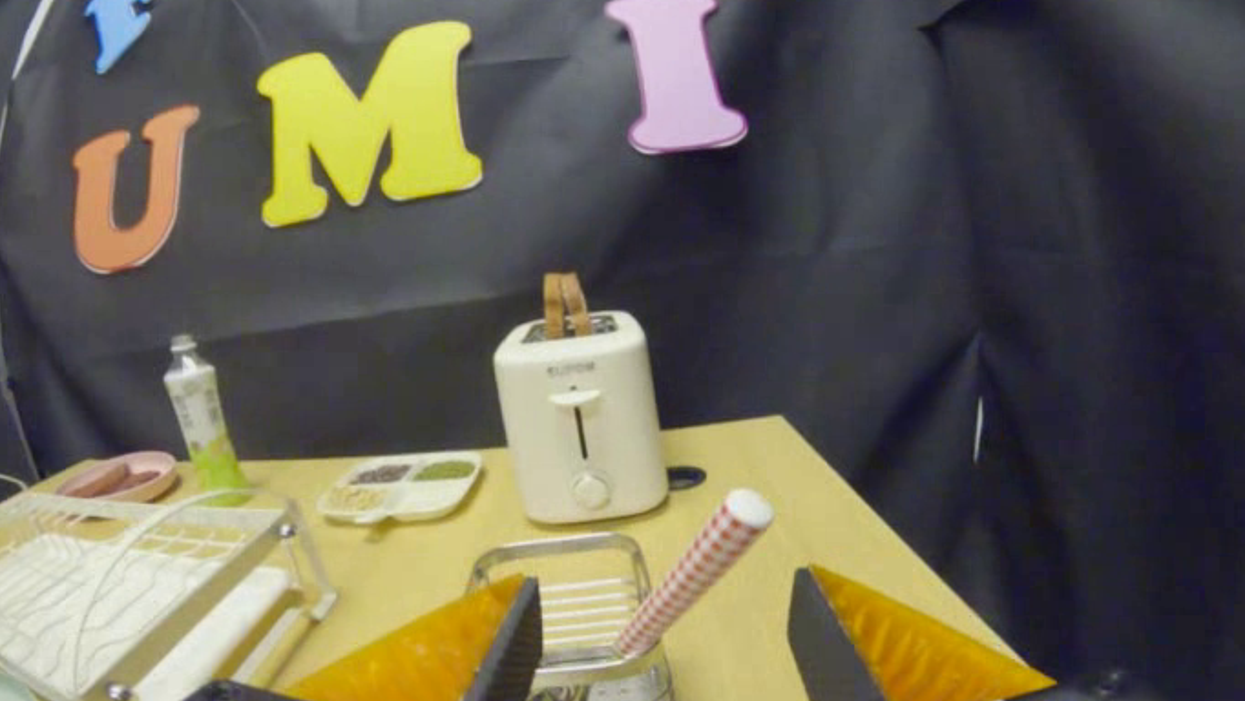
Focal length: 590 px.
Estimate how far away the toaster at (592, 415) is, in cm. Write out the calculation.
Real size ≈ 11.8 cm
Edge pixels: (505, 430), (653, 406)
Apparent size = sqrt((653 - 505)^2 + (430 - 406)^2) = 150 px
Depth = focal length * real size / apparent size = 590 * 11.8 / 150 = 46.4 cm
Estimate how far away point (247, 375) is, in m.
0.712
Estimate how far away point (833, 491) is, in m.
0.485
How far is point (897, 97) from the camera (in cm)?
76.0
